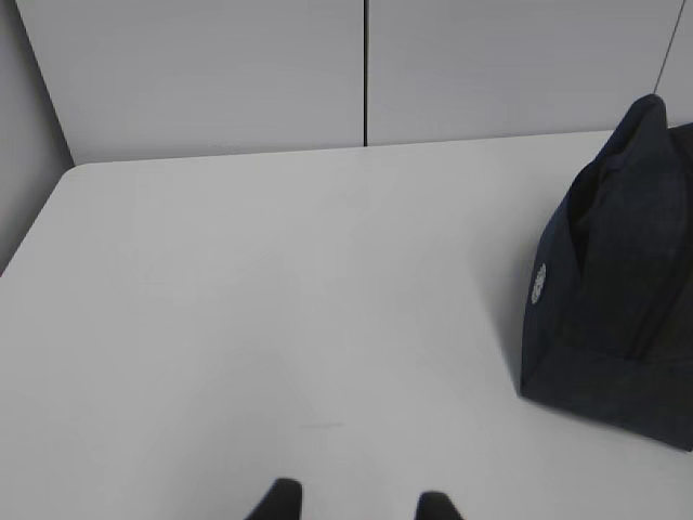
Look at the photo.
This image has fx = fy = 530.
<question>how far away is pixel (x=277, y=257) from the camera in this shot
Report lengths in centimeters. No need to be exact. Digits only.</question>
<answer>57</answer>
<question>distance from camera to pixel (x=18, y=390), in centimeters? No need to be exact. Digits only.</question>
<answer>46</answer>
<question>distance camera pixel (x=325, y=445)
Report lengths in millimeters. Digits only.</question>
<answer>406</answer>
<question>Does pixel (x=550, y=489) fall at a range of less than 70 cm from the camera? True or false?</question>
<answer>true</answer>
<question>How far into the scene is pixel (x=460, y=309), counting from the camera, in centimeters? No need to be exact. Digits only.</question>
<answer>50</answer>
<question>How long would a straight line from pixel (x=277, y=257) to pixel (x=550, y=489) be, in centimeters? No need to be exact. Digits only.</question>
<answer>33</answer>
